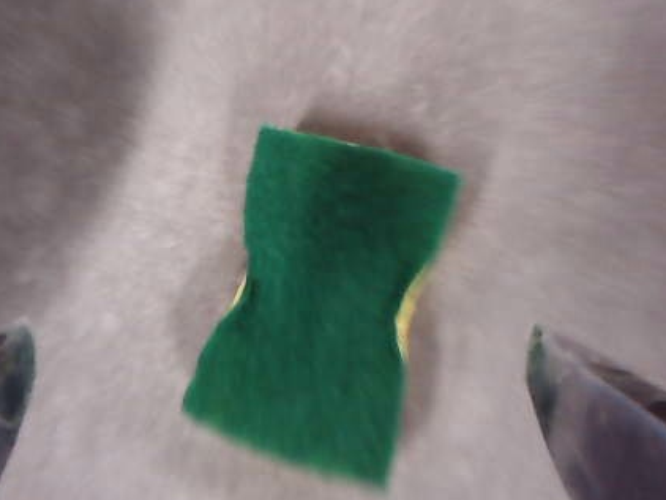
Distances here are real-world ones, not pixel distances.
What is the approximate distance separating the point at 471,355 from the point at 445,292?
0.90 inches

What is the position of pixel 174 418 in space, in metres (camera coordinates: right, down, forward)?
(-0.057, 0.061, 0.257)

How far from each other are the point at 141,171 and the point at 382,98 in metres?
0.095

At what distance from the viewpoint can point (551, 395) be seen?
127 mm

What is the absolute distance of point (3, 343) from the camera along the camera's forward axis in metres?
0.116

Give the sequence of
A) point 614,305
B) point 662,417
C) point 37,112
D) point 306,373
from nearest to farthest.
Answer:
point 662,417 → point 306,373 → point 614,305 → point 37,112

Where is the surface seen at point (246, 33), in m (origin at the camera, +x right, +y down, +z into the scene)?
(-0.033, -0.083, 0.269)

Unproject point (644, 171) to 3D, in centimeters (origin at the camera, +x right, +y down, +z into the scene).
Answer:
(10.6, -2.7, 25.0)

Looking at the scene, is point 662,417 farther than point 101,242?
No

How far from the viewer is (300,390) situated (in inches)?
8.70

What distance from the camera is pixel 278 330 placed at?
225 mm

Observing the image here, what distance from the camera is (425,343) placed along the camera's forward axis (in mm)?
252

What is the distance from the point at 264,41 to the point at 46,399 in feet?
0.516

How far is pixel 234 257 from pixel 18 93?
111 millimetres

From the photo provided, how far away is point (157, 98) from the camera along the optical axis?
0.883ft

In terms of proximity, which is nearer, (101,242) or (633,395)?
(633,395)

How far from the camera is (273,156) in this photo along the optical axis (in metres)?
0.228

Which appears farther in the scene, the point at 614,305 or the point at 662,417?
the point at 614,305

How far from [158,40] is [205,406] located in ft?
0.468

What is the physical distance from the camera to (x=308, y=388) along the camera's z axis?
0.221 m

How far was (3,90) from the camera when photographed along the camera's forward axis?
10.76 inches

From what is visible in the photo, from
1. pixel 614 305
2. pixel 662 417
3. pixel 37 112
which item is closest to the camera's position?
pixel 662 417
